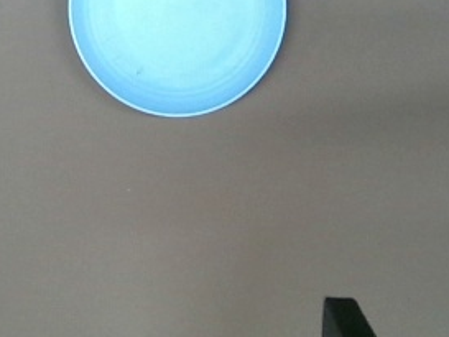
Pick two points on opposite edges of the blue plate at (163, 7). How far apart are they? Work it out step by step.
True size ≈ 19.7 cm
Edges: (69, 7), (285, 7)
Size in the image = 285 - 69 = 216 px
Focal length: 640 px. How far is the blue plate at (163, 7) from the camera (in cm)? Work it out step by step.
Depth = focal length × true size / size in the image = 640 × 19.7 / 216 = 58.4 cm
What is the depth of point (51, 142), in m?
0.635
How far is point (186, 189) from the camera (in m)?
0.641
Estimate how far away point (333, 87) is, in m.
0.616
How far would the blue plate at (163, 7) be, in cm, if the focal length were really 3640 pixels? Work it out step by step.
Depth = focal length × true size / size in the image = 3640 × 19.7 / 216 = 332.0 cm
